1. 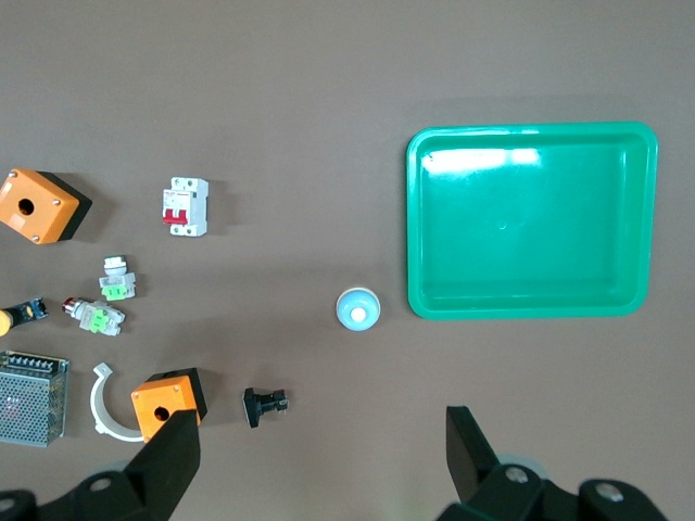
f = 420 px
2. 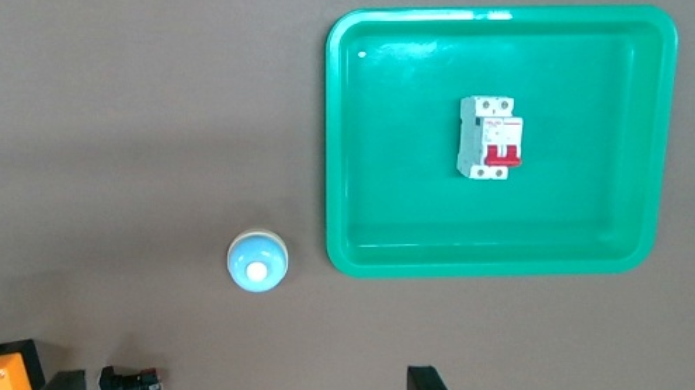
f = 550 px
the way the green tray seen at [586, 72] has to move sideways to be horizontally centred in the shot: left.
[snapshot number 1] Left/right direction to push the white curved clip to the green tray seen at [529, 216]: right.
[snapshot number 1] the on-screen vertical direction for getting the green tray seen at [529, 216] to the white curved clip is down
